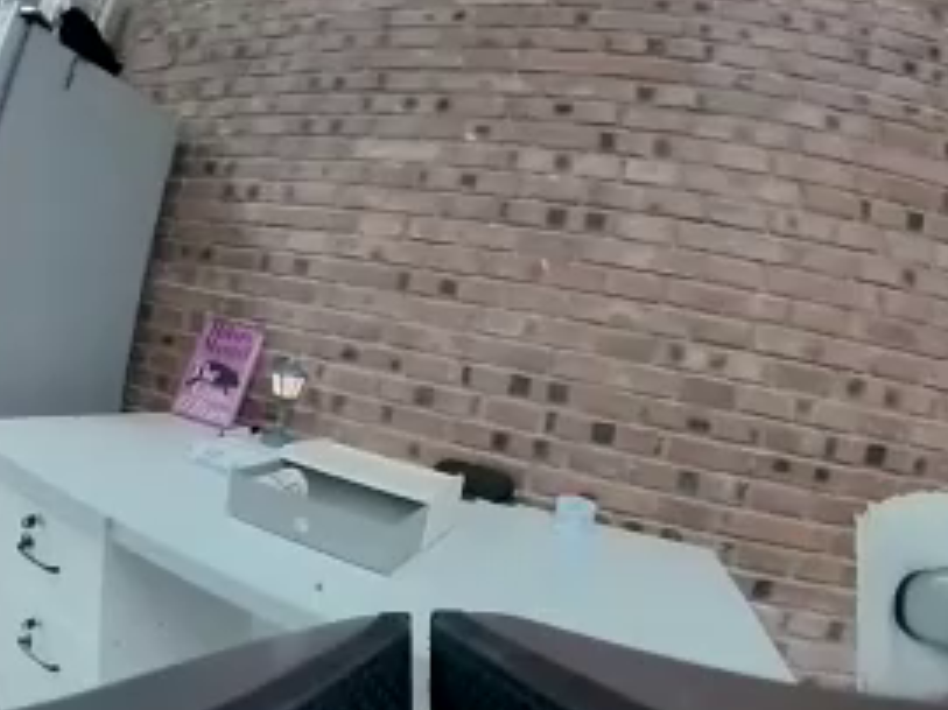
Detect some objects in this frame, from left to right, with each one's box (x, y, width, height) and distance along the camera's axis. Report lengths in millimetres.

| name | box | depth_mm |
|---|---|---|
| black object | [56, 7, 66, 70] | 940 |
| pink book | [175, 315, 87, 115] | 1182 |
| gray box | [227, 462, 203, 112] | 572 |
| black object | [434, 458, 84, 46] | 984 |

